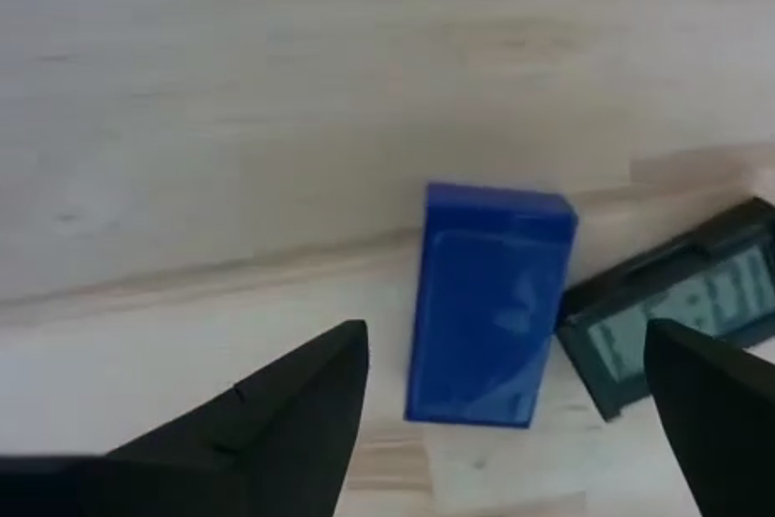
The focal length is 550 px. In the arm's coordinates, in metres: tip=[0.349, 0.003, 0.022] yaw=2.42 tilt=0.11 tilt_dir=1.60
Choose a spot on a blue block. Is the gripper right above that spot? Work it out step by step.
Blue block: at (498, 235)
Spot straight below the gripper: (499, 297)
Error right in the image ≈ 0.000 m
Error up in the image ≈ 0.016 m
Image right, in the arm's axes = (cos(yaw), sin(yaw)) = (cos(2.42), sin(2.42)) = (-0.751, 0.661)
Image up, in the arm's axes = (-sin(yaw), cos(yaw)) = (-0.661, -0.751)
Move = error right × image right + error up × image up = 0.000 × (-0.751, 0.661) + 0.016 × (-0.661, -0.751) = (-0.011, -0.012) m
Goal = tip + move = (0.349, 0.003) + (-0.011, -0.012) = (0.338, -0.009) m
Distance to move = √((-0.011)² + (-0.012)²) = 0.016 m
Lined up (within 0.02 m)? 0.016 < 0.02, so yes
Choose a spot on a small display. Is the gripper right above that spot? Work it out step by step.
Small display: at (723, 298)
Spot straight below the gripper: (499, 297)
Error right in the image ≈ 0.055 m
Error up in the image ≈ -0.004 m
Image right, in the arm's axes = (cos(yaw), sin(yaw)) = (cos(2.42), sin(2.42)) = (-0.751, 0.661)
Image up, in the arm's axes = (-sin(yaw), cos(yaw)) = (-0.661, -0.751)
Move = error right × image right + error up × image up = 0.055 × (-0.751, 0.661) + (-0.004) × (-0.661, -0.751) = (-0.039, 0.039) m
Goal = tip + move = (0.349, 0.003) + (-0.039, 0.039) = (0.310, 0.042) m
Distance to move = √((-0.039)² + 0.039²) = 0.055 m
Lined up (within 0.02 m)? 0.055 ≥ 0.02, so no
